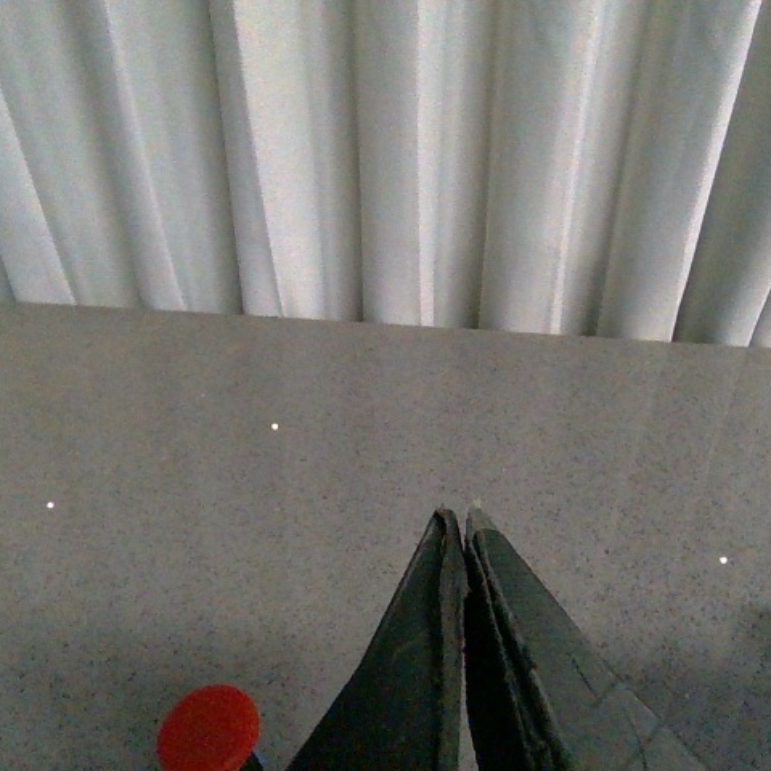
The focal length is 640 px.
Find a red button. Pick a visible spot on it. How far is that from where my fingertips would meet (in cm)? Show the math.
Where the fingertips would meet: at (455, 530), depth ≈ 10.2 cm
Red button: at (208, 728), depth ≈ 22.8 cm
Ahead = object depth - fingertip depth = 22.8 - 10.2 = 12.6 cm
Right of the fingertips ≈ -7.8 cm
Down from the fingertips ≈ 9.8 cm
Total distance = √(ahead² + right² + down²) = √(12.6² + (-7.8)² + 9.8²) = 17.8 cm
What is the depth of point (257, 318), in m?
0.720
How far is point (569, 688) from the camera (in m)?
0.064
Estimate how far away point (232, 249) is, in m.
0.672
